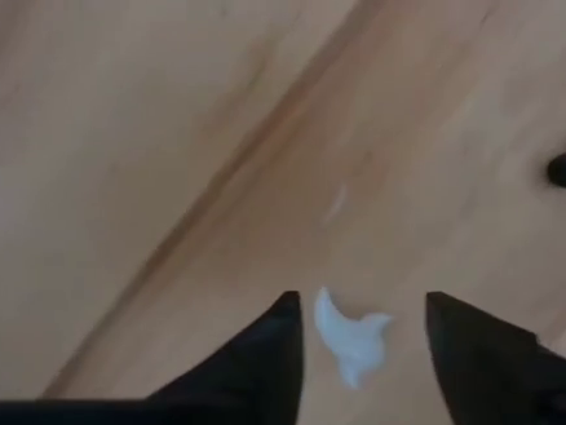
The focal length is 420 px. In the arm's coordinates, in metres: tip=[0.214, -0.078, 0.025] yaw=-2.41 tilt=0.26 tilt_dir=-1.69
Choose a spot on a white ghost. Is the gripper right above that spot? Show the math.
White ghost: pixel (350, 336)
Going straight down, the gripper lands at: (344, 273)
Error right in the image ≈ 0.003 m
Error up in the image ≈ -0.024 m
Image right, in the arm's axes = (cos(yaw), sin(yaw)) = (cos(-2.41), sin(-2.41)) = (-0.744, -0.668)
Image up, in the arm's axes = (-sin(yaw), cos(yaw)) = (0.668, -0.744)
Move = error right × image right + error up × image up = 0.003 × (-0.744, -0.668) + (-0.024) × (0.668, -0.744) = (-0.018, 0.016) m
New position = tip + move = (0.214, -0.078) + (-0.018, 0.016) = (0.196, -0.062) m
Distance to move = √((-0.018)² + 0.016²) = 0.024 m
Lined up (within 0.02 m)? 0.024 ≥ 0.02, so no
